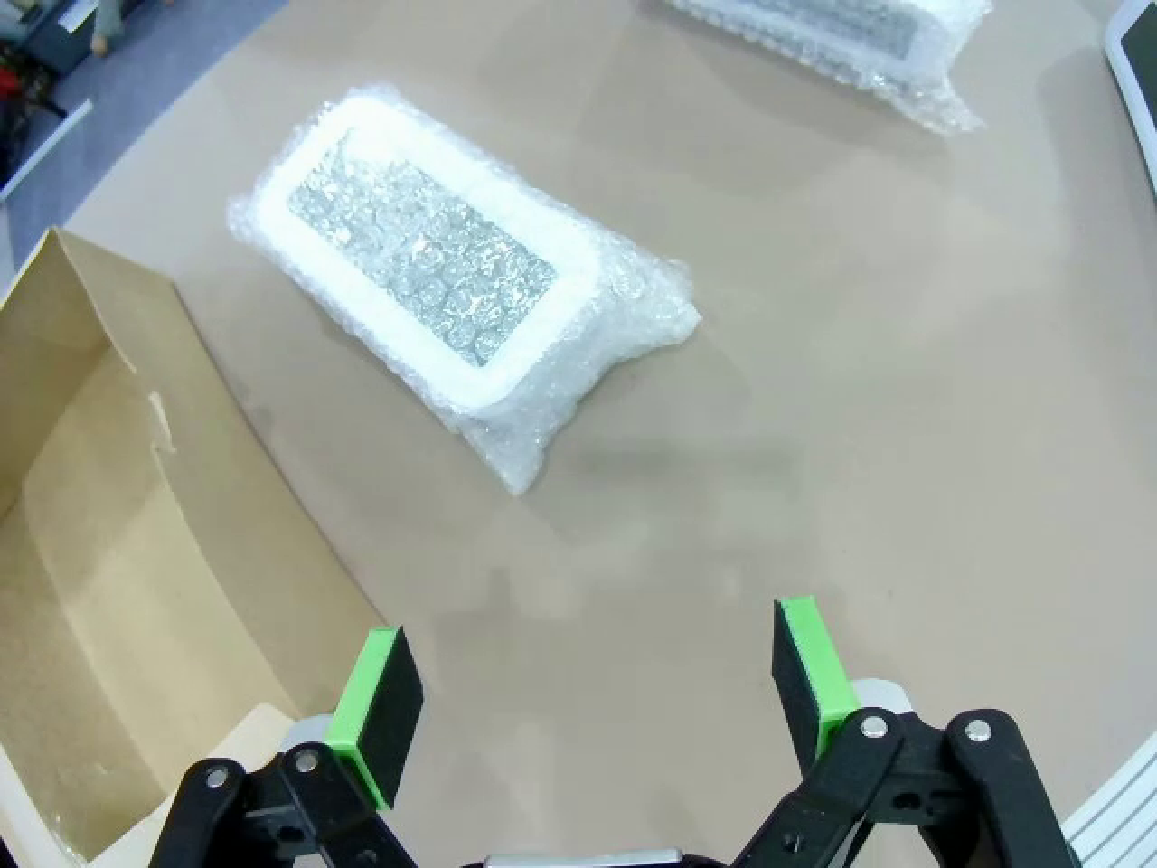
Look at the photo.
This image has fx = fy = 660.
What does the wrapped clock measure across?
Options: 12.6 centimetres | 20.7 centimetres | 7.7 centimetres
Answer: 7.7 centimetres
